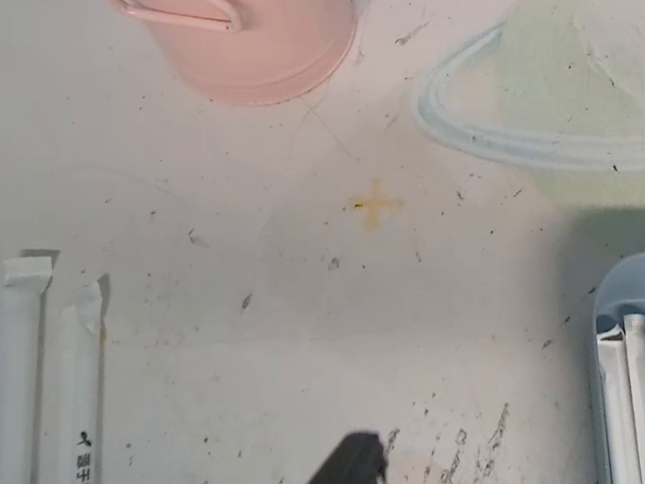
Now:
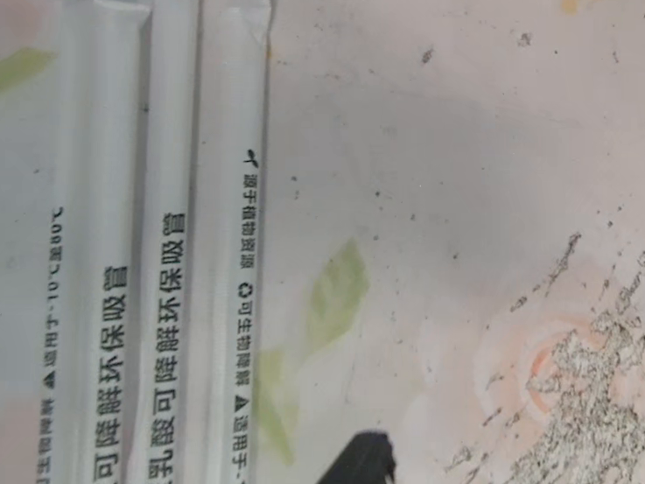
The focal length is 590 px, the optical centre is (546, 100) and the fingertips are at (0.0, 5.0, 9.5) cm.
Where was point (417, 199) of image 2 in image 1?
[242, 435]
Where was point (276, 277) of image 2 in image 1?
out of view
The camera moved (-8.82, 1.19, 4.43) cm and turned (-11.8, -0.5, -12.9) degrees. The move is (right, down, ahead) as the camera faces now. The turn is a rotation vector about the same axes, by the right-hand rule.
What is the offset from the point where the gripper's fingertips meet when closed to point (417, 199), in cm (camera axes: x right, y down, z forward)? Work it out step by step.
Same point in image 1: (242, 435)
Lens distortion: small
With the camera's turn undone = (242, 435) rotated by (11.8, 0.5, 12.9) degrees = (223, 222)
Parallax in x = 223 - 417 = -194 px
Pixels from centre = 223 - 546 = -323 px
Depth = (focal length · move right - pixels from centre · move ahead) / parallax = (590 · (-8.82) - (-323) · 4.43) / (-194) = (-5203.8 - (-1430.89)) / (-194) = -3772.91 / (-194) = 19.4 cm
Right of the camera ≈ -4.3 cm
Down from the camera ≈ 3.0 cm
From the fingertips = (right, down, depth) - fingertips = (-4.3, 3.0, 19.4) - (0.0, 5.0, 9.5) = (-4.3, -2.0, 9.9) cm
Between the fingers? no
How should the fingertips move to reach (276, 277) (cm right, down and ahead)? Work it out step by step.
Same point in image 1: out of view, so can't triangulate
Depth by eye ≈ 18.2 cm
Right of the camera ≈ -8.3 cm
Down from the camera ≈ 5.1 cm
From the fingertips = (right, down, depth) - fingertips = (-8.3, 5.1, 18.2) - (0.0, 5.0, 9.5) = (-8.3, 0.1, 8.7) cm
Between the fingers? no
